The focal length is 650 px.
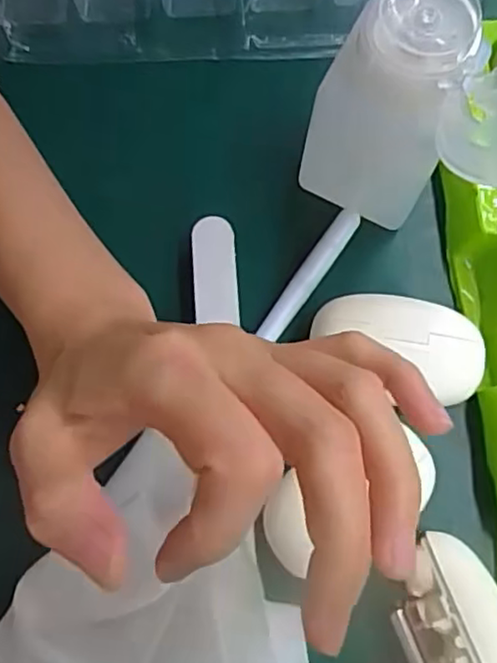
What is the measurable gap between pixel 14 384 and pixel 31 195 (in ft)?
0.752

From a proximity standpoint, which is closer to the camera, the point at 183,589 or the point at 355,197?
the point at 183,589

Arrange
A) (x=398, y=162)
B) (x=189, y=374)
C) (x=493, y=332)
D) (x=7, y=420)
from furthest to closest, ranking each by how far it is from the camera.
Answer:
1. (x=7, y=420)
2. (x=493, y=332)
3. (x=398, y=162)
4. (x=189, y=374)

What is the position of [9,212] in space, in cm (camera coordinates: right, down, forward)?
(-8.9, -4.5, 24.1)

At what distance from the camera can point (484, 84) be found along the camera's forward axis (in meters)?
0.207

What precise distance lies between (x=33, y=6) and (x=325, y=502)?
28.2cm

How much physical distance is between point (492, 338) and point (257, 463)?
0.166 meters

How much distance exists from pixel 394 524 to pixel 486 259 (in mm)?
160

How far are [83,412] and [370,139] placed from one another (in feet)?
0.497

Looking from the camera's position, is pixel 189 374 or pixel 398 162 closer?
pixel 189 374

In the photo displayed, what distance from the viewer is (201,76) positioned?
31.0cm

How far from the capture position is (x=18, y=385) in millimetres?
450

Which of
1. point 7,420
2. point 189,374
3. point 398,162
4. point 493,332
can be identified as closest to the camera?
point 189,374

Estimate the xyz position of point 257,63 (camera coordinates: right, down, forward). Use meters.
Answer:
(0.005, -0.132, 0.312)

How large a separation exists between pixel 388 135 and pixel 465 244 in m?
0.068

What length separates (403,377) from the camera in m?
0.176

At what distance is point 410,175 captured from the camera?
0.250 meters

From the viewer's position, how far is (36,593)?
0.825ft

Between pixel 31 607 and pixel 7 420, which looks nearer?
pixel 31 607

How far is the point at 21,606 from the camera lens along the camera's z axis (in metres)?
0.249

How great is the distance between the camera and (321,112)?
256 mm

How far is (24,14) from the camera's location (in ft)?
1.021

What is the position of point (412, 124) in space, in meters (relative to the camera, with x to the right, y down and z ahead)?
(0.057, -0.073, 0.225)
